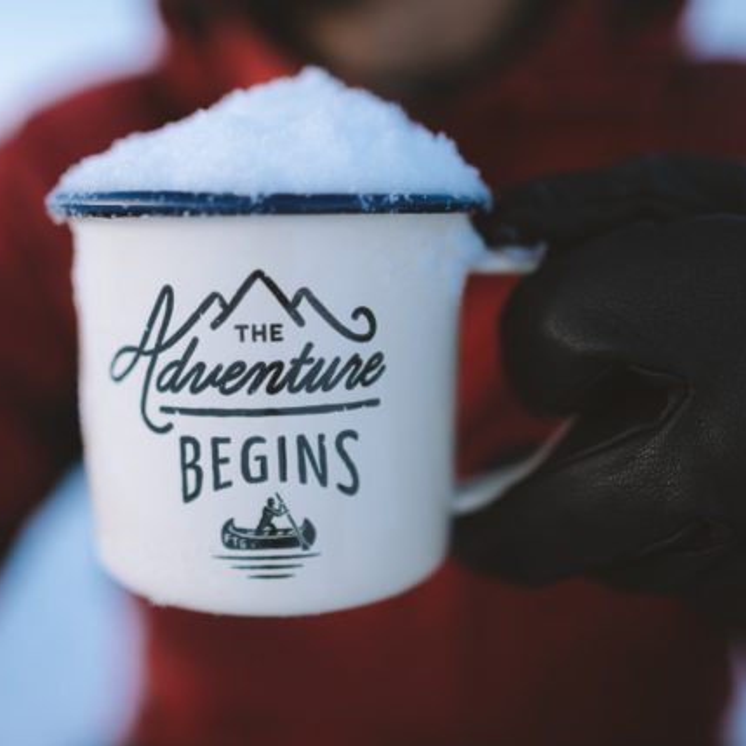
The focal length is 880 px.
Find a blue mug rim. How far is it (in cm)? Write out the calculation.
Position in the image: (253, 204)
Endpoints: (47, 204), (486, 200)
Apparent span = √((486 - 47)² + (204 - 200)²) = 439 px
Actual span ≈ 7.9 cm
Depth = focal length · actual span / apparent span = 880 · 7.9 / 439 = 15.8 cm
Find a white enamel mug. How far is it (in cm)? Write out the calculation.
Position in the image: (272, 393)
Endpoints: (258, 199), (286, 612)
Apparent span = √((286 - 258)² + (612 - 199)²) = 414 px
Actual span ≈ 8.3 cm
Depth = focal length · actual span / apparent span = 880 · 8.3 / 414 = 17.6 cm
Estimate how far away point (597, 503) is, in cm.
18.5
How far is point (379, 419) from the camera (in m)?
0.178
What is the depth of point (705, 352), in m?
0.171
